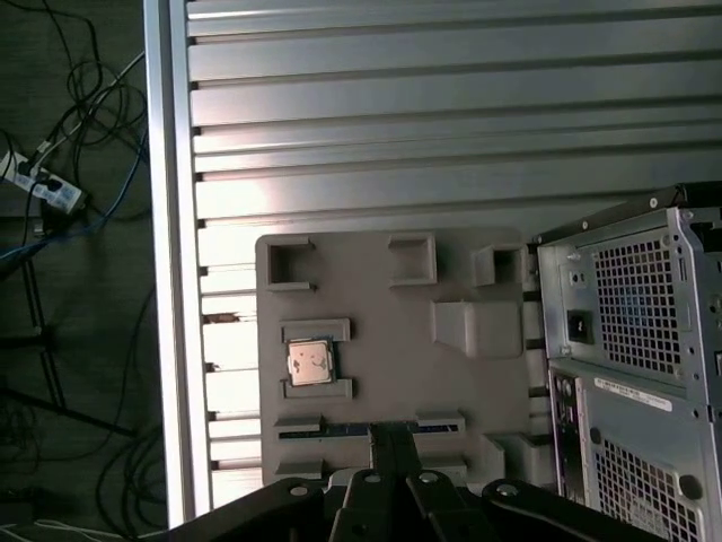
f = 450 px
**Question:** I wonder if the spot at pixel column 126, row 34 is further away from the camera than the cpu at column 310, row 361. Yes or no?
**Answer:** yes

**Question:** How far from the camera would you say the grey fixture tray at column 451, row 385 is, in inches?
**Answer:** It's about 14.3 in away.

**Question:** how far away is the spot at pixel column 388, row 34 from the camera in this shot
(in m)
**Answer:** About 0.384 m.

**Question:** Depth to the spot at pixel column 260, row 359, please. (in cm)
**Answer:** Estimated at 36.1 cm.

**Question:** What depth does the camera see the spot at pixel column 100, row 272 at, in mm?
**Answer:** The camera is 1195 mm from the spot at pixel column 100, row 272.

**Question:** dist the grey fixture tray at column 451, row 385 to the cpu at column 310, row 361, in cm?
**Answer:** It's about 11.6 cm.

